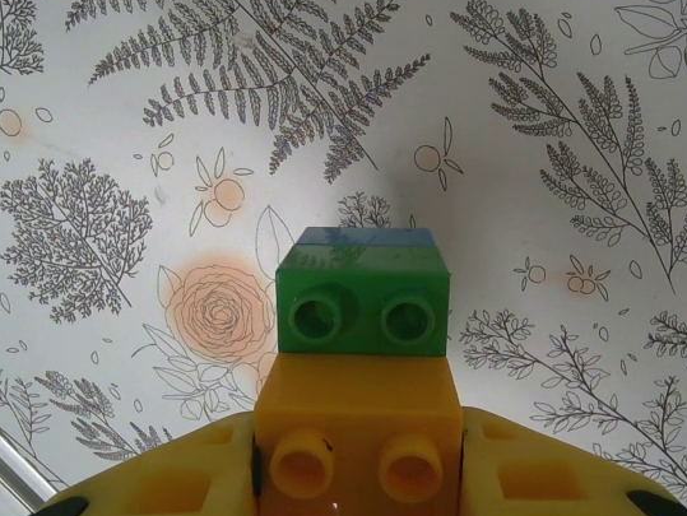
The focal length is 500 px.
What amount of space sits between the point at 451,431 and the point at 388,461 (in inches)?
0.43

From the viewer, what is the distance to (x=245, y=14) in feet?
0.501

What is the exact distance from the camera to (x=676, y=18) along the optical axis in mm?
138

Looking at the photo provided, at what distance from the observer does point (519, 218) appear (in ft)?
0.519

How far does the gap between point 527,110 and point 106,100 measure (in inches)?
5.37

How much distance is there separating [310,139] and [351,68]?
25 mm

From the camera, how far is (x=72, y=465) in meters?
0.208

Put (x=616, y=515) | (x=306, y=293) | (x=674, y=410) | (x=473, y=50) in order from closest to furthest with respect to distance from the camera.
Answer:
(x=616, y=515), (x=306, y=293), (x=473, y=50), (x=674, y=410)

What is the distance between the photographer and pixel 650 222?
15.3cm

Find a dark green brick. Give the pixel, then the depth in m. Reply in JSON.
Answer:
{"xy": [362, 312], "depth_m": 0.090}

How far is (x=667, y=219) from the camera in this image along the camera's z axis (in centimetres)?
15.2

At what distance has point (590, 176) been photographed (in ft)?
0.498

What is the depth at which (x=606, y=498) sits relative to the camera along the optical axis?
0.207 ft

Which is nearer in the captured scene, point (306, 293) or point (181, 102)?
point (306, 293)

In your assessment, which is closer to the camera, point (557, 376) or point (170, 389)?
point (557, 376)

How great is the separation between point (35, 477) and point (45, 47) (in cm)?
17.3

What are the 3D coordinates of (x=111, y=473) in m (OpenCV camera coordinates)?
(-0.033, 0.030, 0.070)

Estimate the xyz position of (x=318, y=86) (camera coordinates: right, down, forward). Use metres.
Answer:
(-0.008, -0.054, 0.155)

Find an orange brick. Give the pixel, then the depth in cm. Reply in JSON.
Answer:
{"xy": [358, 421], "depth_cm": 7.6}
